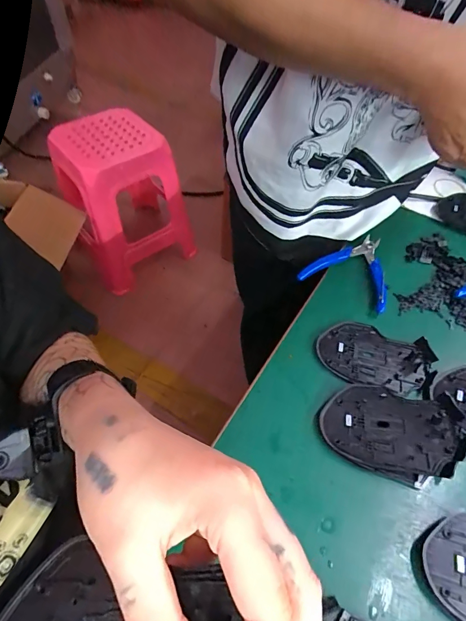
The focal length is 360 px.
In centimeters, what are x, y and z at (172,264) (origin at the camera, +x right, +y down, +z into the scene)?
(-24.5, -18.6, 145.1)

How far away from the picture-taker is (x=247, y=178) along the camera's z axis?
44.8cm

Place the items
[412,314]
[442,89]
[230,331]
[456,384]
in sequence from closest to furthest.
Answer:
[442,89] → [456,384] → [412,314] → [230,331]

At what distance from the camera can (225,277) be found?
1438 millimetres

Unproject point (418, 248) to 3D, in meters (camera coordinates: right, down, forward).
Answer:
(0.244, -0.081, 0.472)

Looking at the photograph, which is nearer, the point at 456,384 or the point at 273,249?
the point at 456,384

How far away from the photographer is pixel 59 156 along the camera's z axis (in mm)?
1096

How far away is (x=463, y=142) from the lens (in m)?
0.295

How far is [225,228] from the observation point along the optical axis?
55.29 inches

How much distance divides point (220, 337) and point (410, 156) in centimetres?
110.0

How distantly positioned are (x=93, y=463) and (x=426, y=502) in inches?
11.11

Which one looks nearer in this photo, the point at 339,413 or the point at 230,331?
the point at 339,413

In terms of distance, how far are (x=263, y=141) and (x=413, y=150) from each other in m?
0.185

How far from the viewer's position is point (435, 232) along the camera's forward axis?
49.5 centimetres

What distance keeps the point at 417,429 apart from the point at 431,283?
203mm

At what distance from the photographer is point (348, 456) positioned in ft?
1.032

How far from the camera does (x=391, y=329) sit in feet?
1.317

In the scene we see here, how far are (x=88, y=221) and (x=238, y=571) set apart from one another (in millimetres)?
1209

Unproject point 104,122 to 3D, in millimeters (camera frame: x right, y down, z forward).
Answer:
(-413, -603, 1149)

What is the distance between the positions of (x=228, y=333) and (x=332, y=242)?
0.976 m

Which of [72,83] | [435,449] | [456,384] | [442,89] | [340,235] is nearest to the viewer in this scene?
[442,89]

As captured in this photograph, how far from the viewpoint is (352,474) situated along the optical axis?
1.027 feet

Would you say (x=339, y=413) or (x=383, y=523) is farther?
(x=339, y=413)
